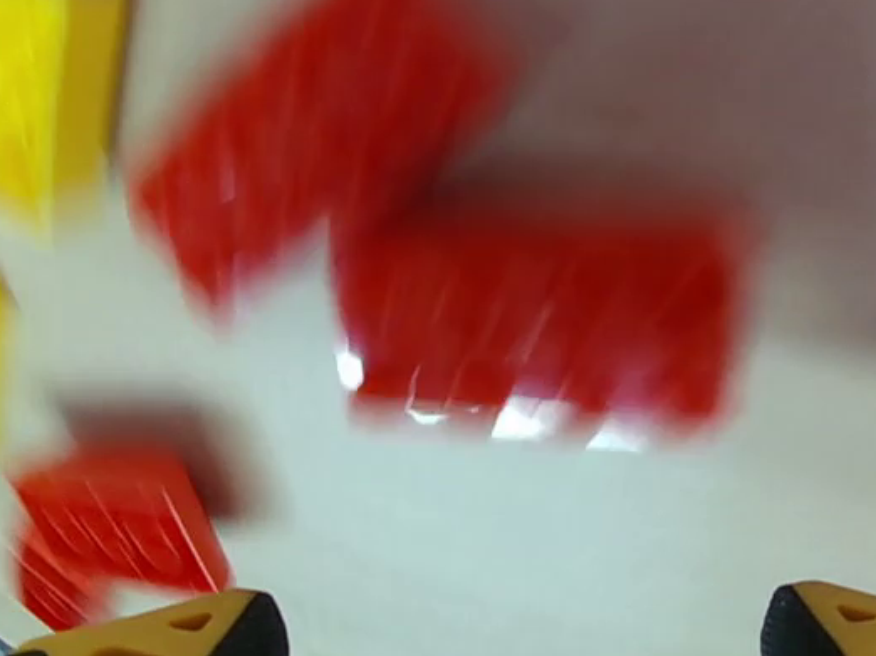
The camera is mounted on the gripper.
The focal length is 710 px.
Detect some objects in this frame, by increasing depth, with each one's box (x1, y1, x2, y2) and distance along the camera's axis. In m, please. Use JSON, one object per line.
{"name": "red block", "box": [336, 205, 750, 430], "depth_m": 0.103}
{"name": "red block", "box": [13, 446, 230, 592], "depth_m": 0.133}
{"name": "red block", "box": [17, 523, 106, 631], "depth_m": 0.157}

